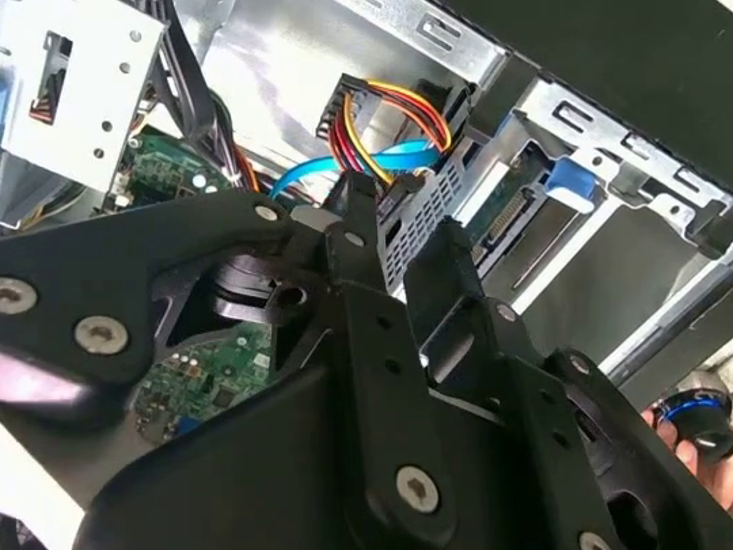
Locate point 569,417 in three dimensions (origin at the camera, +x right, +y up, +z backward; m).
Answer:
(0.034, -0.024, -0.091)

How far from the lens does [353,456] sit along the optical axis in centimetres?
6.7

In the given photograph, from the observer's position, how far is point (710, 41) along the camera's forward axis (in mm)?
138

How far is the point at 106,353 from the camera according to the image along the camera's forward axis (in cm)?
6.4

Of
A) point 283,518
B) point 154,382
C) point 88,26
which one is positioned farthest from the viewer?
point 154,382

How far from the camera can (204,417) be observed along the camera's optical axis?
447 millimetres

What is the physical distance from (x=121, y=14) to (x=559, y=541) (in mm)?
159

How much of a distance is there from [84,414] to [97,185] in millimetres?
131

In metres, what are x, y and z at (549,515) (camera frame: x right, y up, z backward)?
(0.024, -0.031, -0.070)

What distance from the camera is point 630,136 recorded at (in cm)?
15.7

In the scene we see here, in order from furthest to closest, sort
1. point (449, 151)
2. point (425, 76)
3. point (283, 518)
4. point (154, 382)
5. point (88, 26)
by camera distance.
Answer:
point (154, 382)
point (425, 76)
point (449, 151)
point (88, 26)
point (283, 518)

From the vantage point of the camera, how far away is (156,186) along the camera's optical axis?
33.0 centimetres

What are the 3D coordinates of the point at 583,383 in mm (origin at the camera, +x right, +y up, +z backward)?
(44, -22, -111)

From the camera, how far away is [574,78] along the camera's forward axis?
143mm

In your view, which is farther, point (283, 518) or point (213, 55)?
point (213, 55)

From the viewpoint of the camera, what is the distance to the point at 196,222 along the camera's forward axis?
9.4 centimetres

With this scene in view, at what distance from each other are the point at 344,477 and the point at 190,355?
0.37 m

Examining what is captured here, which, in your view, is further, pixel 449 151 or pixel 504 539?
pixel 449 151

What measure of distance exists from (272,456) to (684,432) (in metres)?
0.45

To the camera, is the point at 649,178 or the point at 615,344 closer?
the point at 649,178

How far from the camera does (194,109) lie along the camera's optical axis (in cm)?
20.1

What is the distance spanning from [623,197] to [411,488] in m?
0.15
